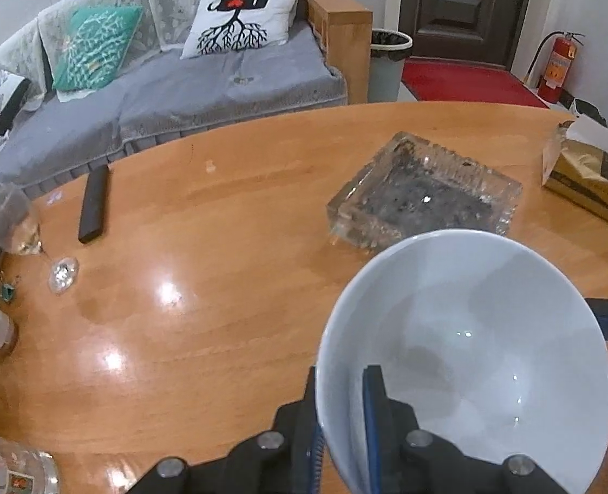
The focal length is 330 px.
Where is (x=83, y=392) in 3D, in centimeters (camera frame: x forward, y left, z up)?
(24.0, 21.5, -12.6)

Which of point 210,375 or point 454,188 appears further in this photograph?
point 454,188

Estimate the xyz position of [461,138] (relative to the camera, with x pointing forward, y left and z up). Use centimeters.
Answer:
(41.1, -21.3, 15.9)

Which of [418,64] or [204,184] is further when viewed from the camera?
[418,64]

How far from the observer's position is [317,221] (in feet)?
1.087

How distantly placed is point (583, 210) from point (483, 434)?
37.3cm

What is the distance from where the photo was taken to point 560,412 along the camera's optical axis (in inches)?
3.85

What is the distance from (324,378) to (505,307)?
0.310 feet

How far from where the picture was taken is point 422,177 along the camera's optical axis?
1.128 ft

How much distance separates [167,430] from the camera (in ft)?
0.717

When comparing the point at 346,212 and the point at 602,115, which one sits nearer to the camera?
the point at 346,212

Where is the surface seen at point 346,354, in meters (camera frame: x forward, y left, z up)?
(0.109, -0.014, -0.037)

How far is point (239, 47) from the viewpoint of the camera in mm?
998

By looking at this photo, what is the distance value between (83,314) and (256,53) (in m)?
0.992

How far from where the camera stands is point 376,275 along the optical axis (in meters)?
0.116

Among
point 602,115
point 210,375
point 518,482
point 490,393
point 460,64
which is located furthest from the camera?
point 460,64

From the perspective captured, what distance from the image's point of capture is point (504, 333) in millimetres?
132

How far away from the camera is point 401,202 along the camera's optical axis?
327 millimetres

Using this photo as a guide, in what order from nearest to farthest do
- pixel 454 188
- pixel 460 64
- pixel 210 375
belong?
1. pixel 210 375
2. pixel 454 188
3. pixel 460 64

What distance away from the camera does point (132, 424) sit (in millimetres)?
222

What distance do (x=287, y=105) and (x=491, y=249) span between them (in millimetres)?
805

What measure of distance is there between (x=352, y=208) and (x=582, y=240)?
284 millimetres

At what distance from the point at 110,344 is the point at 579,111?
6.607ft
